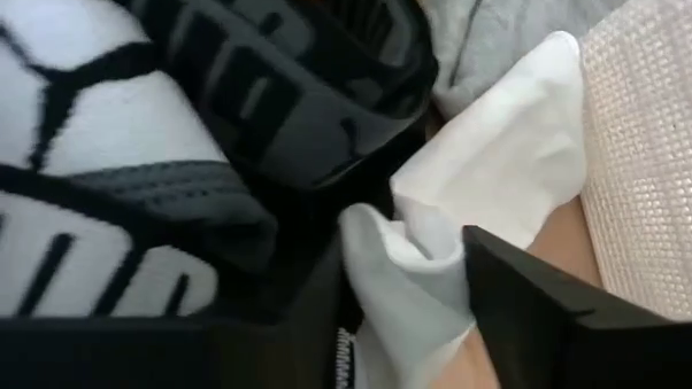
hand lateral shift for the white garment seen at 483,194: right by 3.3 cm
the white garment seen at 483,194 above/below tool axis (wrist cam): up by 0.2 cm
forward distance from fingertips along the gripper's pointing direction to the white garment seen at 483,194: 3.6 cm
